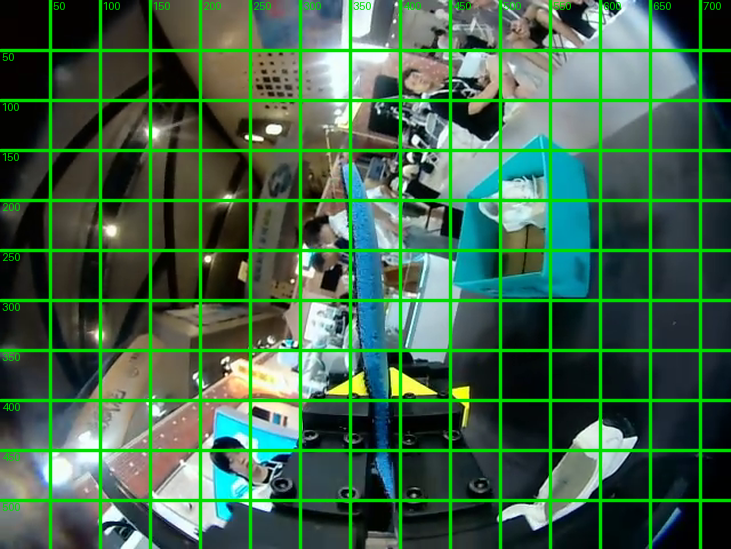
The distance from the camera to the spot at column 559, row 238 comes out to 0.31 meters.
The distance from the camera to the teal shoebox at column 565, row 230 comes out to 0.32 meters.
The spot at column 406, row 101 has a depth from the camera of 4.66 meters.
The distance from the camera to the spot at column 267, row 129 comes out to 5.00 meters.
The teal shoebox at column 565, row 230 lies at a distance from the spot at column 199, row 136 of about 6.27 meters.
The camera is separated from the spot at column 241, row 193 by 5.70 meters.
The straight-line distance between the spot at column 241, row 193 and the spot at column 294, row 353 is 5.85 meters.
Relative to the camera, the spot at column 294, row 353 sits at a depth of 1.96 meters.
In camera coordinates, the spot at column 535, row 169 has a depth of 0.43 meters.
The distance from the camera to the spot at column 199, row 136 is 3.47 meters.
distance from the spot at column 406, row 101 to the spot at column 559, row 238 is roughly 6.15 meters
